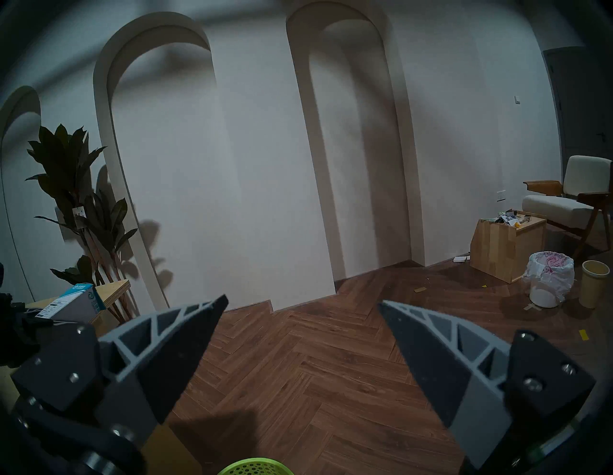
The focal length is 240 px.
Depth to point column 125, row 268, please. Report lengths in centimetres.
142.5 centimetres
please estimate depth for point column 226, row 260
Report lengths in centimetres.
174.1 centimetres
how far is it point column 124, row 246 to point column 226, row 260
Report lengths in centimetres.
68.4 centimetres
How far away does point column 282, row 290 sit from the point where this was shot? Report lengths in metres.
1.679 metres
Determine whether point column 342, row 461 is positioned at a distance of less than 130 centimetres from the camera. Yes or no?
yes
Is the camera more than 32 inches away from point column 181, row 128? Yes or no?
yes
